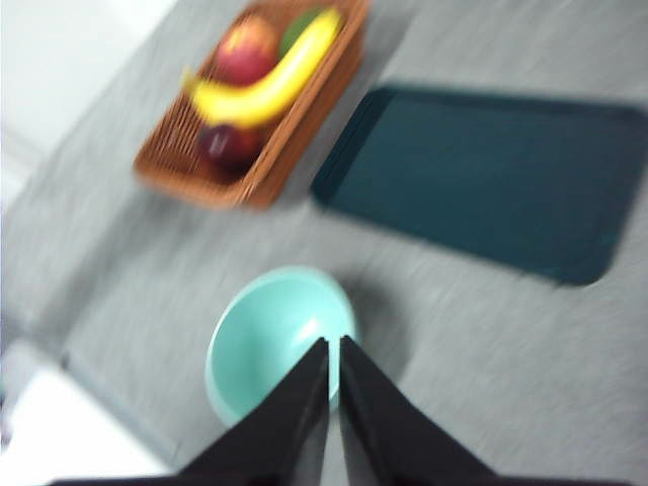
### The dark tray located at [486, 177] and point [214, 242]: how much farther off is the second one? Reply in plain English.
By about 105mm.

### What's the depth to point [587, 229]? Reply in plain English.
Maybe 326mm.

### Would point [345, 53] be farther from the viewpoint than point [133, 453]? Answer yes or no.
yes

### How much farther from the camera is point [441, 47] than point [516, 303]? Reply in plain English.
157mm behind.

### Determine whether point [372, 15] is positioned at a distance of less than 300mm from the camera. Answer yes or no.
no

